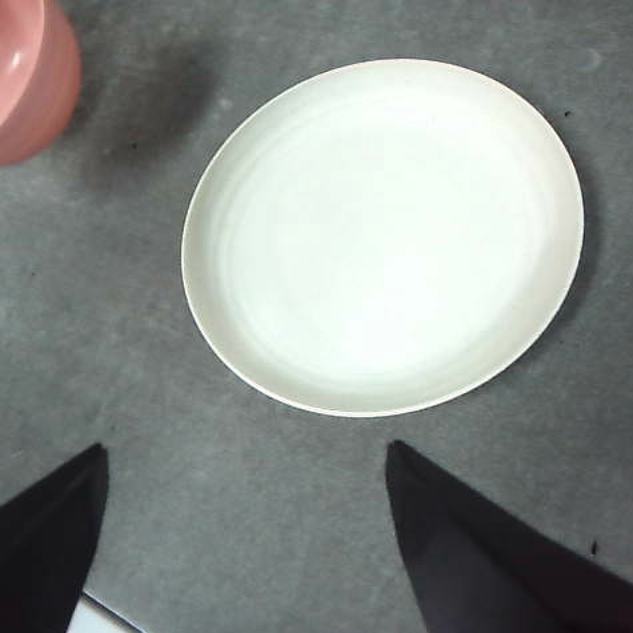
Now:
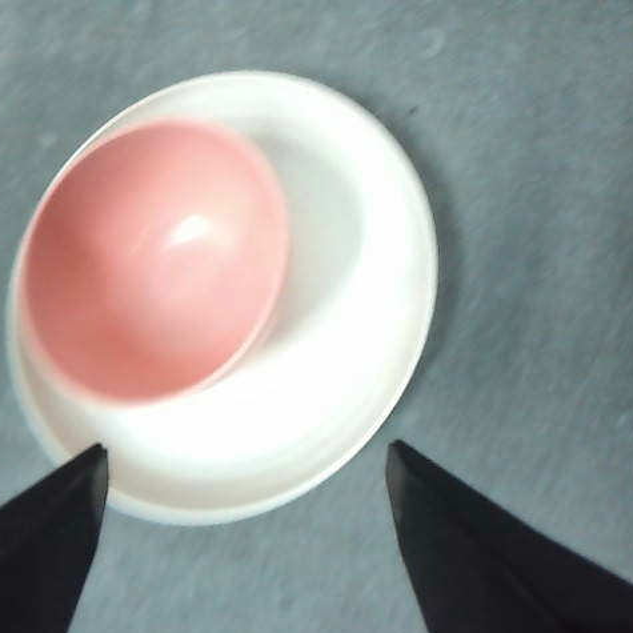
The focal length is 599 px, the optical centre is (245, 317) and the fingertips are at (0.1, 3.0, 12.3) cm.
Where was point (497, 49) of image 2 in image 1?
out of view
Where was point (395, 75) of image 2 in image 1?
[554, 82]
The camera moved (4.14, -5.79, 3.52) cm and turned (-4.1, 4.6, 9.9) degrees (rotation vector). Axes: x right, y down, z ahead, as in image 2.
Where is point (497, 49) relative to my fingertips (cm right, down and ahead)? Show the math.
Match in image 1: out of view, so can't triangulate
Depth ~ 27.8 cm
Right of the camera = (x - centre x) * depth / focal length = (497 - 245) * 27.8 / 599 = 11.7 cm
Down from the camera = (y - centre y) * depth / focal length = (49 - 317) * 27.8 / 599 = -12.4 cm
From the fingertips = (right, down, depth) - fingertips = (11.7, -12.4, 27.8) - (0.1, 3.0, 12.3) = (11.6, -15.4, 15.5) cm
Between the fingers? no
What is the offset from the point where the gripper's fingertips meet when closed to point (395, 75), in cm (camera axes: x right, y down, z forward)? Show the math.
Match in image 1: (554, 82)
Lens distortion: small
Without the rotation = (554, 82) rotated by (4.1, -4.6, -9.9) degrees = (457, -6)
Shift in y = -6 - 75 = -81 px
Pixels from centre = -6 - 317 = -323 px
Depth = (focal length * move down - pixels from centre * move ahead) / shift = (599 * (-5.79) - (-323) * 3.52) / (-81) = (-3468.21 - (-1136.96)) / (-81) = -2331.25 / (-81) = 28.8 cm
Right of the camera = (x - centre x) * depth / focal length = (395 - 245) * 28.8 / 599 = 7.2 cm
Down from the camera = (y - centre y) * depth / focal length = (75 - 317) * 28.8 / 599 = -11.6 cm
From the fingertips = (right, down, depth) - fingertips = (7.2, -11.6, 28.8) - (0.1, 3.0, 12.3) = (7.1, -14.6, 16.5) cm
Between the fingers? no
